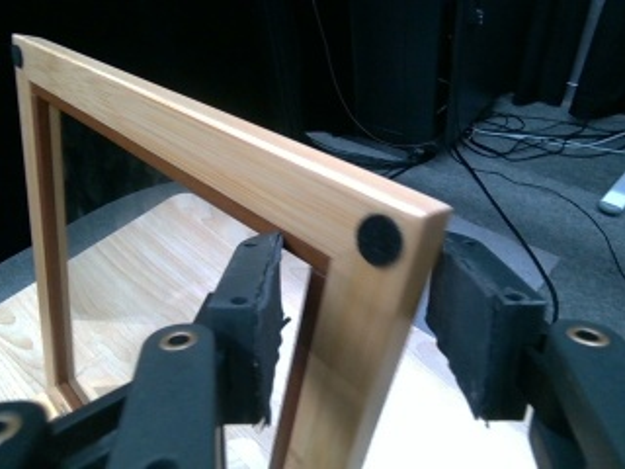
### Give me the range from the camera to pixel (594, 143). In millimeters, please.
Around 1602 mm.

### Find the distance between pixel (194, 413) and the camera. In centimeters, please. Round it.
Around 5 cm.

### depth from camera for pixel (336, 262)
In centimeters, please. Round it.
Around 8 cm.

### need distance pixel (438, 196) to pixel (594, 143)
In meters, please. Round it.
Around 0.68 m.

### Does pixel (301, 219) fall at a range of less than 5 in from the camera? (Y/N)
Y.

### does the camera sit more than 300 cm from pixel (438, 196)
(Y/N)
N.

